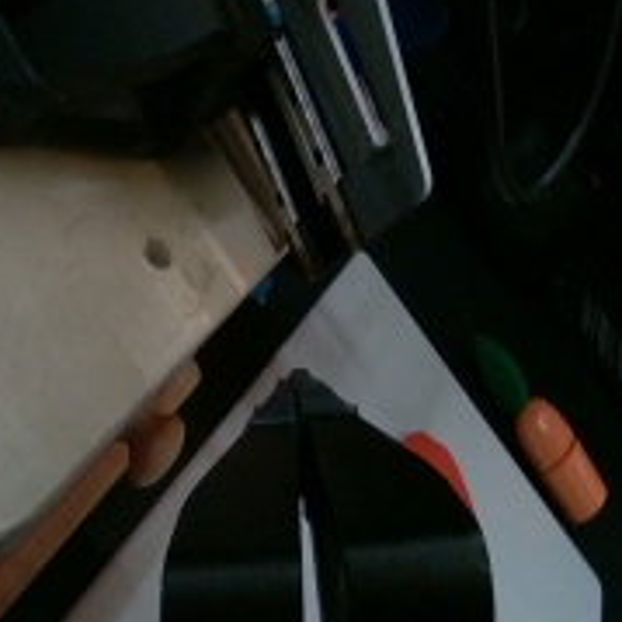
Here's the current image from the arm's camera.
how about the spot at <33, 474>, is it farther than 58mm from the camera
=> Yes.
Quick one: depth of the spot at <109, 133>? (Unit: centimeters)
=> 16cm.
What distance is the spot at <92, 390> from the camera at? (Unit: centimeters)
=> 13cm.
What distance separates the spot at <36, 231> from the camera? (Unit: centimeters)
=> 14cm.
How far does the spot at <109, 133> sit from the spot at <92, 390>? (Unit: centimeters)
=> 6cm.
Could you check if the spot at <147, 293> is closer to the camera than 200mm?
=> Yes.
